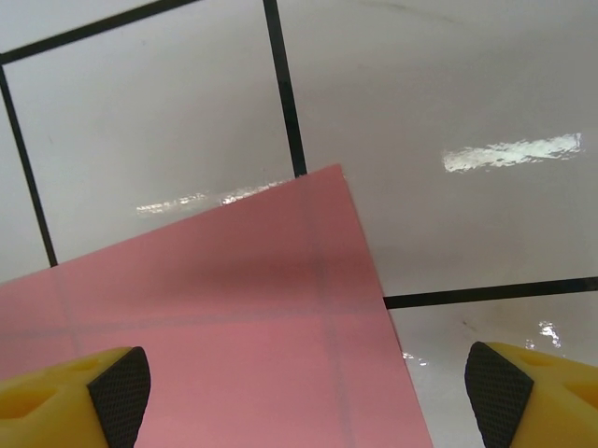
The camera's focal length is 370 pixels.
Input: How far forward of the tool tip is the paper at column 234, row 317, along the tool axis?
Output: 3.0 centimeters
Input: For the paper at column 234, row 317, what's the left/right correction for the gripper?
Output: Left 2.4 centimeters
